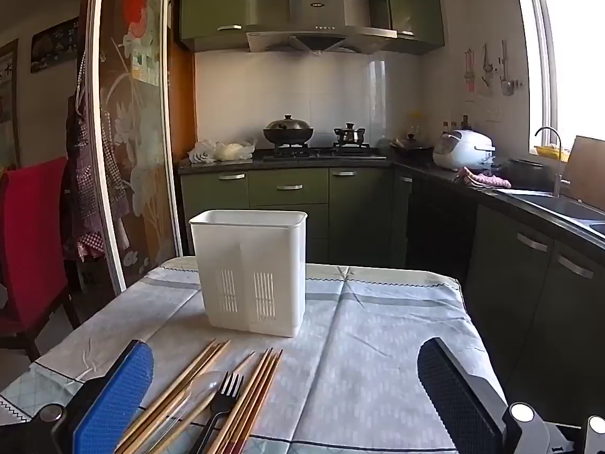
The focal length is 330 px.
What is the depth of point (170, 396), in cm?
32.4
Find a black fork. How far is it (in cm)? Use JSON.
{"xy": [223, 401], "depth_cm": 31.7}
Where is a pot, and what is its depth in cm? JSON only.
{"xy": [285, 131], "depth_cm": 188.7}
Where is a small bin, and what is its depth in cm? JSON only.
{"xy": [250, 253], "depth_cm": 39.0}
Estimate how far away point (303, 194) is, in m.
1.88
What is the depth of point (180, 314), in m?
0.49
